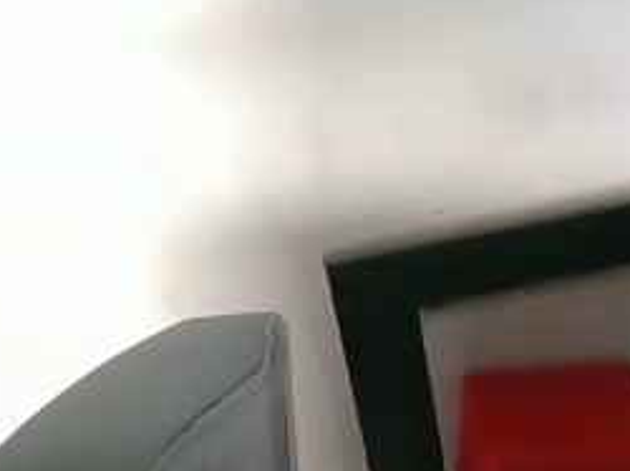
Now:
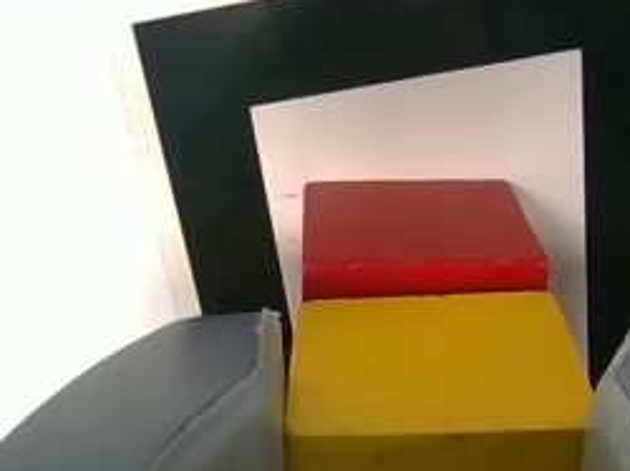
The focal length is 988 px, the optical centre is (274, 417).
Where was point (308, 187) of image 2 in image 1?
[466, 378]
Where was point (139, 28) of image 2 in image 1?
[324, 264]
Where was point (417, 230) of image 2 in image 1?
[571, 433]
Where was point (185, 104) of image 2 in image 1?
[359, 319]
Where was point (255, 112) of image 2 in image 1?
[421, 311]
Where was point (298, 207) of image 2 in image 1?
[450, 392]
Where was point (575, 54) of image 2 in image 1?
out of view
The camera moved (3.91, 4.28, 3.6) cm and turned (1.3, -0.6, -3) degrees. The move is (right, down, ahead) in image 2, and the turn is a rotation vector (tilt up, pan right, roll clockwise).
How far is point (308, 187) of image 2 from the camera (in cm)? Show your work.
Same point in image 1: (466, 378)
Lens distortion: small
With the camera's turn undone = (466, 378) rotated by (-1.3, 0.6, 3) degrees = (478, 411)
Disparity in y = 411 - 187 = 224 px
Pixels from centre = 411 - 417 = -6 px
Depth = (focal length · move down - pixels from centre · move ahead) / disparity = (988 · 4.28 - (-6) · 3.6) / 224 = (4228.64 - (-21.6)) / 224 = 4250.24 / 224 = 19.0 cm
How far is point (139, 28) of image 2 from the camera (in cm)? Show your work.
Same point in image 1: (324, 264)
Lens distortion: small
With the camera's turn undone = (324, 264) rotated by (-1.3, 0.6, 3) degrees = (342, 290)
Disparity in y = 290 - 28 = 262 px
Pixels from centre = 290 - 417 = -127 px
Depth = (focal length · move down - pixels from centre · move ahead) / disparity = (988 · 4.28 - (-127) · 3.6) / 262 = (4228.64 - (-457.2)) / 262 = 4685.84 / 262 = 17.9 cm
